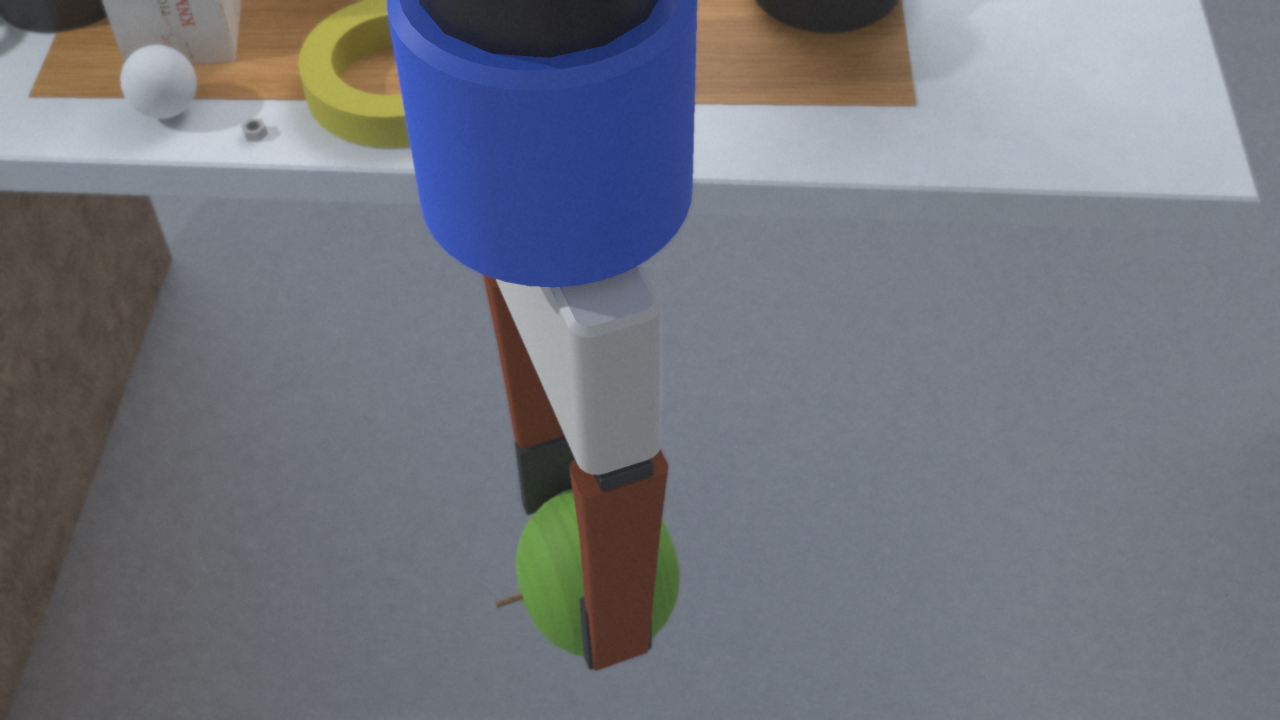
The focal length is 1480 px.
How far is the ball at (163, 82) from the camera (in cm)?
82.0
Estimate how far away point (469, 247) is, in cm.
36.7
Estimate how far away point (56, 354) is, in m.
1.750
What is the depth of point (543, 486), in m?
0.546
